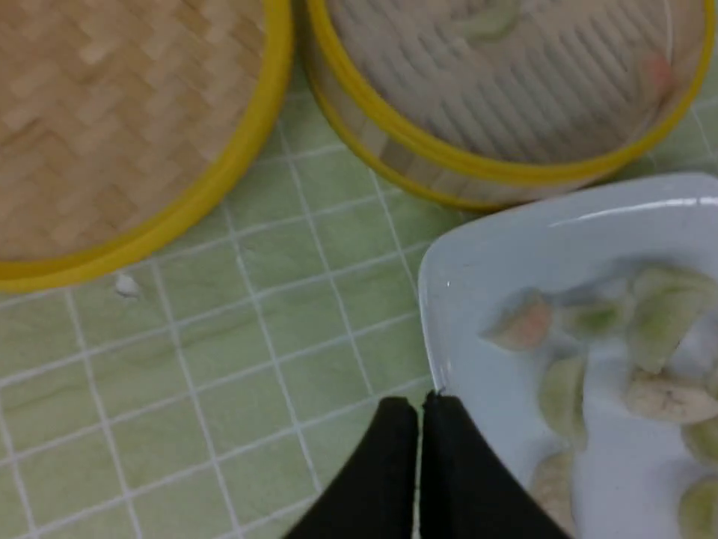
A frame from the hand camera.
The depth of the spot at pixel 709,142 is 47 centimeters.
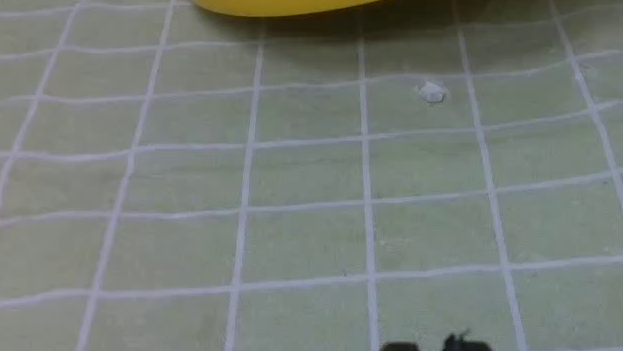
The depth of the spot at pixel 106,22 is 47 centimeters.
